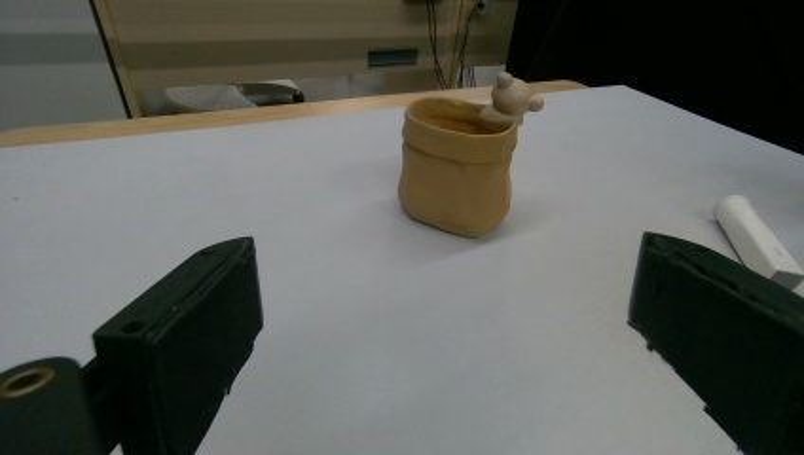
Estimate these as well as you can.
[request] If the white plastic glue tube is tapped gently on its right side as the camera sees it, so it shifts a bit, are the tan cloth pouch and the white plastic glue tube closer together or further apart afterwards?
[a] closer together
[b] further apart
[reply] [a] closer together
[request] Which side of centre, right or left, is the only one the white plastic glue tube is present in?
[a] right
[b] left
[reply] [a] right
